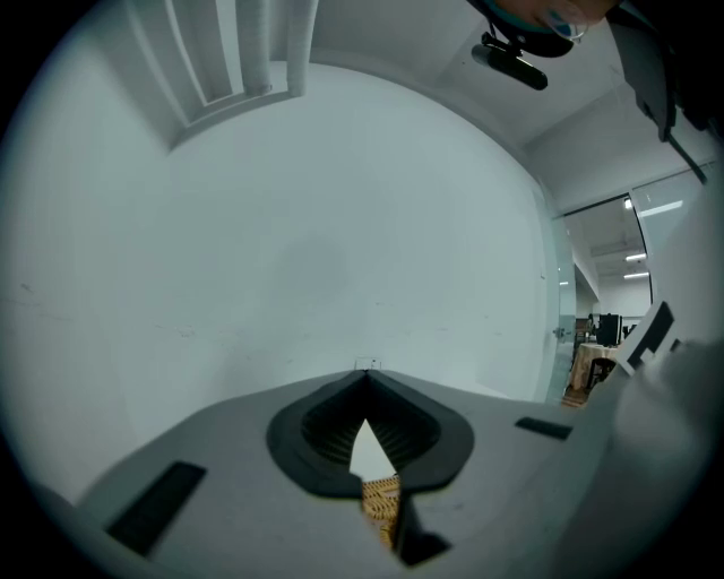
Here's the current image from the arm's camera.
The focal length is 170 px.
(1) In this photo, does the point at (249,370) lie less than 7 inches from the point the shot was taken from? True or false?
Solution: false
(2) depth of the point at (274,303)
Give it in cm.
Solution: 45.6 centimeters
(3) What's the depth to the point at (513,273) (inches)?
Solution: 29.6 inches
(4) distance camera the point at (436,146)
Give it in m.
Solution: 0.679 meters
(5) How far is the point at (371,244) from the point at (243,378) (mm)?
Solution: 575 millimeters
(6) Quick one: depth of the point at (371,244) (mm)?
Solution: 547 millimeters
